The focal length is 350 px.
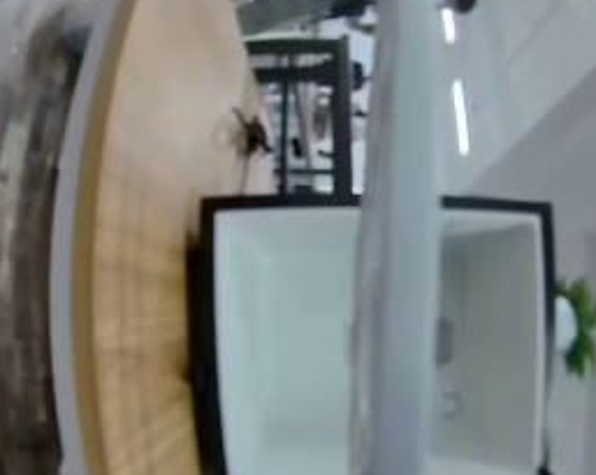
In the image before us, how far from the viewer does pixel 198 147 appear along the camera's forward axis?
0.51 metres

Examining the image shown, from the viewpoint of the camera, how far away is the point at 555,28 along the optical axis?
2.47 meters

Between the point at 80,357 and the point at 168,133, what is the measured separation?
0.27 m

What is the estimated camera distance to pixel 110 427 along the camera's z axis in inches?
9.58

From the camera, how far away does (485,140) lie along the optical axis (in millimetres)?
3837

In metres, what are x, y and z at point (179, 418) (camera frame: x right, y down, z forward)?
(-0.142, 0.200, 0.363)

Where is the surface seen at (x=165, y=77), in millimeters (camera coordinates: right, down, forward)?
(-155, -188, 404)

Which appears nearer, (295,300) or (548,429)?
(548,429)

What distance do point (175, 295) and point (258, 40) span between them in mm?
1257

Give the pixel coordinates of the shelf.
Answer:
(393, 191)

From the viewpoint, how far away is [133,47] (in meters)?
0.33

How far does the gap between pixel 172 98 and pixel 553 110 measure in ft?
6.29

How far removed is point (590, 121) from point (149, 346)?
1930mm

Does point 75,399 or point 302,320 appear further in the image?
point 302,320

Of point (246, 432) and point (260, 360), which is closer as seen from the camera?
point (246, 432)

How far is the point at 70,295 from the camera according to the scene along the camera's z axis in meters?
0.26

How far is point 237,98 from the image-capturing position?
0.72 metres

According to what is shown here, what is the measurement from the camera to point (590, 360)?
0.42 meters
